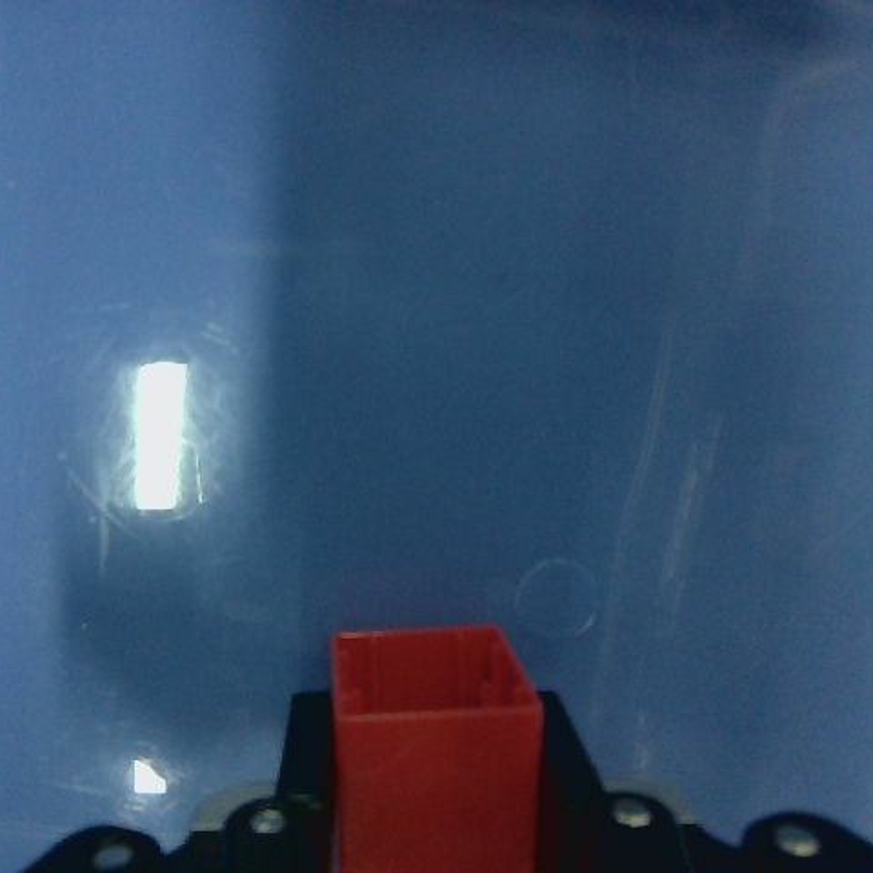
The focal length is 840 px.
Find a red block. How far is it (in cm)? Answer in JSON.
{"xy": [411, 782], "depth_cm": 12.5}
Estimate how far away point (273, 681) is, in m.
0.152
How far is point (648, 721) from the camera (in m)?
0.162
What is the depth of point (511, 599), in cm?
15.5
